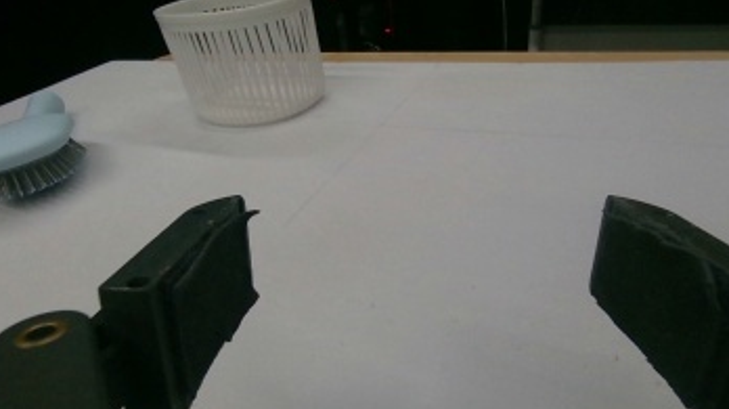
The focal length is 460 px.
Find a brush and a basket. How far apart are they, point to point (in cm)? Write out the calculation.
Brush: pixel (17, 158), depth ~ 29.4 cm
Basket: pixel (246, 57), depth ~ 35.0 cm
Offset across the image ~ 15.6 cm
Depth offset = 35.0 - 29.4 = 5.6 cm
Distance = sqrt(offset across the image**2 + depth offset**2) = sqrt(15.6**2 + 5.6**2) = 16.6 cm
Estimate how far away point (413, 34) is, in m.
1.834
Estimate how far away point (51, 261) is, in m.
0.262
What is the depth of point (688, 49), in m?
1.430
